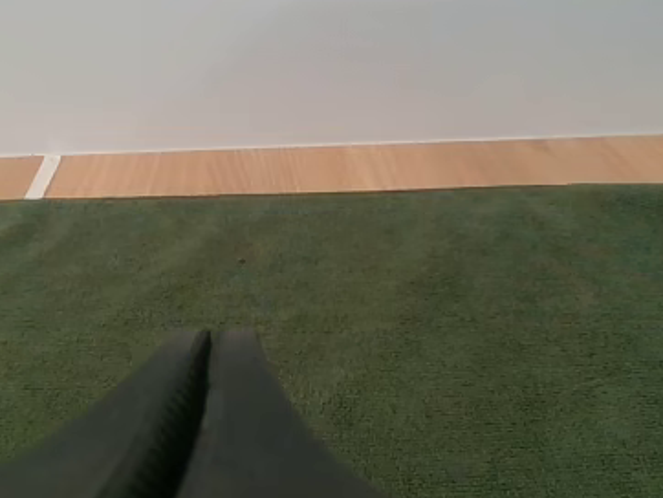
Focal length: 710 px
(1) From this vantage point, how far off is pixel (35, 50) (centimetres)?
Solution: 43.4 centimetres.
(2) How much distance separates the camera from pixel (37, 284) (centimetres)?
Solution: 35.6 centimetres.
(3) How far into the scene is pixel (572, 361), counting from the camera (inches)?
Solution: 12.4 inches.
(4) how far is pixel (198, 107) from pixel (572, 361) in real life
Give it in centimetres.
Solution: 28.3 centimetres.
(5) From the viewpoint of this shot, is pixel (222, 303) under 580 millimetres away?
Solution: Yes.
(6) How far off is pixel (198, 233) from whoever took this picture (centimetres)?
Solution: 39.5 centimetres.
